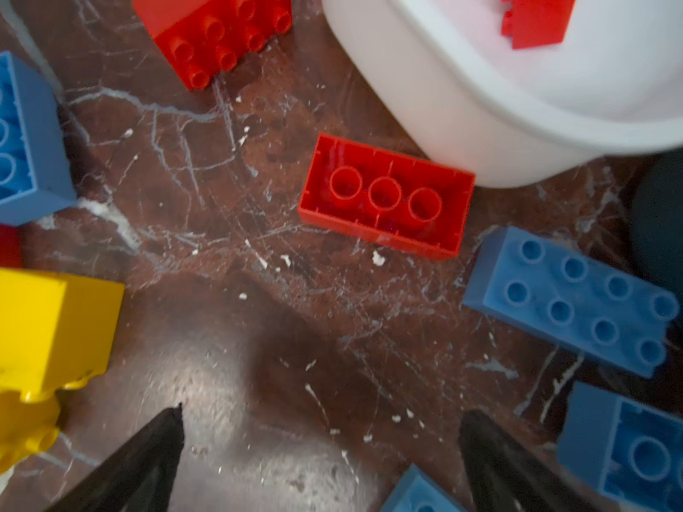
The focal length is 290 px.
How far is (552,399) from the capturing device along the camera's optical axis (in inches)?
5.17

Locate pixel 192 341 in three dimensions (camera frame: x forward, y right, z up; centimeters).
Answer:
(12.7, -6.9, -3.7)

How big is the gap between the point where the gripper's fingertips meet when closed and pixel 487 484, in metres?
0.052

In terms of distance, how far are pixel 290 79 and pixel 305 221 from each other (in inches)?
2.72

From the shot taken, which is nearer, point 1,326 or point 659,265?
point 1,326

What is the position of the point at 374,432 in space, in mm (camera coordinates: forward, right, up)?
(126, 13, -72)

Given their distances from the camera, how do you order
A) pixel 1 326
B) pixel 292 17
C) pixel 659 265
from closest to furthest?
pixel 1 326
pixel 659 265
pixel 292 17

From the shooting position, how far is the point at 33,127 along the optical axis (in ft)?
0.382

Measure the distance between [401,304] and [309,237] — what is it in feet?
0.167

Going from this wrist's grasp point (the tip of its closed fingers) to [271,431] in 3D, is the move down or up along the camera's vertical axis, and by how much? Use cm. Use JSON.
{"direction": "down", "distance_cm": 2.1}

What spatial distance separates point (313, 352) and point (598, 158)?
0.508 feet

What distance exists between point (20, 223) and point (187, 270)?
82 millimetres

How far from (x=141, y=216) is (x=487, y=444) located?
160mm

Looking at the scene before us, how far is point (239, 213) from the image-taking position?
5.30 inches

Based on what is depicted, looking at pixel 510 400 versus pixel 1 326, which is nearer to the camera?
pixel 1 326

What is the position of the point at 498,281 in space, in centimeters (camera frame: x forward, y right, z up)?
(11.7, 6.0, -0.9)

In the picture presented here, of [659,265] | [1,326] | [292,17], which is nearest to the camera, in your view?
[1,326]

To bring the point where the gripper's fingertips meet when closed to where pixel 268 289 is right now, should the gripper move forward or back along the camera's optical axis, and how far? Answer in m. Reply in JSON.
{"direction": "forward", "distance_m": 0.037}

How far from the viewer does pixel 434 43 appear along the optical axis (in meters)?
0.078

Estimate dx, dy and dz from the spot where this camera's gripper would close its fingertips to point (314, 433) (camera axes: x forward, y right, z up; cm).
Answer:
(3.1, -0.3, -2.1)

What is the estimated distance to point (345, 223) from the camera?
0.372 feet

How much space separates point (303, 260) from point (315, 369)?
0.152ft

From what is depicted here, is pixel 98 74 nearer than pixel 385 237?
No

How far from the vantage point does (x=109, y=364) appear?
4.89 inches

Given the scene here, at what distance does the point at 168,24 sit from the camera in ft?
0.366

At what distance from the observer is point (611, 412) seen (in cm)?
11.1

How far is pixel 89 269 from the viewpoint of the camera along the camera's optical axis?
129 millimetres
